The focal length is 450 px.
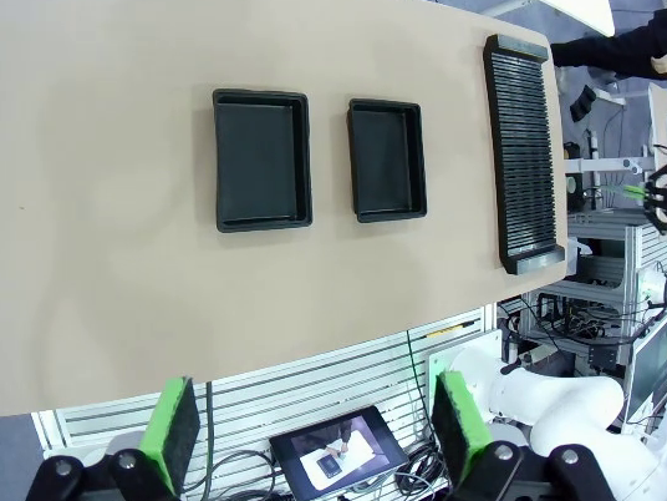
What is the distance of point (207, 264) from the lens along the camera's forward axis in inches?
23.59

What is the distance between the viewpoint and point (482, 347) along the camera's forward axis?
106.3 centimetres

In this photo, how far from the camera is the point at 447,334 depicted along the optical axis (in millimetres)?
1014

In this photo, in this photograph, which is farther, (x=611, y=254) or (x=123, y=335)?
(x=611, y=254)

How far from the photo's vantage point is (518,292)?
3.031 feet

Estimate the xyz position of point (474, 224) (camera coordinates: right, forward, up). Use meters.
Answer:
(0.273, 0.839, 0.049)

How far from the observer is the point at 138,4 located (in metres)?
0.511

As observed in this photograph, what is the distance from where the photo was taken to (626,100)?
9.368 feet

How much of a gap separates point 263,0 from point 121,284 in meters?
0.457

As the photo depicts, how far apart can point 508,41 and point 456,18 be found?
0.117 m

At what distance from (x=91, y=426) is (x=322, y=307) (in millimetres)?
456

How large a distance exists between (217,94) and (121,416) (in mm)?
551

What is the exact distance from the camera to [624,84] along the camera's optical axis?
9.328ft

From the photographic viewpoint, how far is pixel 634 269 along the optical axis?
1.582m

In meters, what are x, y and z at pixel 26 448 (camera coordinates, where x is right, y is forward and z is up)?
(-1.049, 1.186, -0.687)

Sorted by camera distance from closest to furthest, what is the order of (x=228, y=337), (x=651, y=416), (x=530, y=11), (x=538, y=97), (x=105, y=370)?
(x=105, y=370), (x=228, y=337), (x=538, y=97), (x=651, y=416), (x=530, y=11)

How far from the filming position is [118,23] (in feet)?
1.646

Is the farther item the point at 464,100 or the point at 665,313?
the point at 665,313

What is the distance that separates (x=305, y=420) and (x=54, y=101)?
0.720 metres

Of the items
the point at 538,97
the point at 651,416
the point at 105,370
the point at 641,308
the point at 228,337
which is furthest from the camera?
the point at 651,416

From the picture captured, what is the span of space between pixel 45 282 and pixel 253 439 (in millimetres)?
499

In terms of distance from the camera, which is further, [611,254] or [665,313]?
[611,254]

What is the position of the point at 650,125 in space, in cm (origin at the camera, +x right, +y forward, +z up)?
(276.1, 311.6, 107.0)
